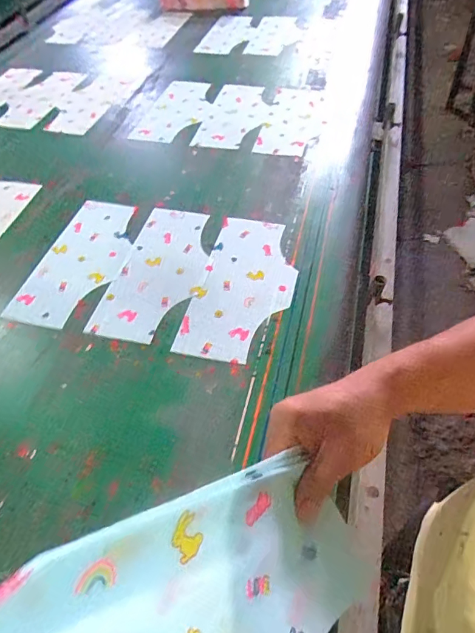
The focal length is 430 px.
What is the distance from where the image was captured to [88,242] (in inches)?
32.17

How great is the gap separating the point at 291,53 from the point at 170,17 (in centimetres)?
59.3

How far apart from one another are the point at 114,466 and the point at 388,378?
0.384 m

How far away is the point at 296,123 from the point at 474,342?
2.729 ft

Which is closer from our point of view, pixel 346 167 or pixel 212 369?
pixel 212 369

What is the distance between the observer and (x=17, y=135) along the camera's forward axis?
1111 millimetres

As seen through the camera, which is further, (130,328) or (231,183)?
(231,183)

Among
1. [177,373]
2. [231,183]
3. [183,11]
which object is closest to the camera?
[177,373]

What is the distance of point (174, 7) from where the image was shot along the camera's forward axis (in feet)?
5.428

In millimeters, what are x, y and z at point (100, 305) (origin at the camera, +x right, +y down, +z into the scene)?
(-228, -19, 716)

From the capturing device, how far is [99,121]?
3.713 feet

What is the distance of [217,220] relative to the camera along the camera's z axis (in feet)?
2.754

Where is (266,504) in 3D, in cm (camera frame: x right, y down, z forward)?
(2.2, 13.7, 31.5)

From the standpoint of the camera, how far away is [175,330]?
0.676 metres

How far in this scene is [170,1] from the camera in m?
1.657

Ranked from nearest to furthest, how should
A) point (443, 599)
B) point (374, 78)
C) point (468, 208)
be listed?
point (443, 599) → point (374, 78) → point (468, 208)

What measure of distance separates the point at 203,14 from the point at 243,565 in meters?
1.906

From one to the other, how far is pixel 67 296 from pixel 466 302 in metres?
1.893

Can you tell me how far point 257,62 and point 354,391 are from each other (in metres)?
1.239

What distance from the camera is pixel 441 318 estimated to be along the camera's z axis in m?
2.017

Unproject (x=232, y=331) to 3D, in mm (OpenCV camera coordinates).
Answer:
(-7, 24, 664)

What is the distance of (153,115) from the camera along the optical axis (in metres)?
1.122

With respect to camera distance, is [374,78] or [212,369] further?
[374,78]
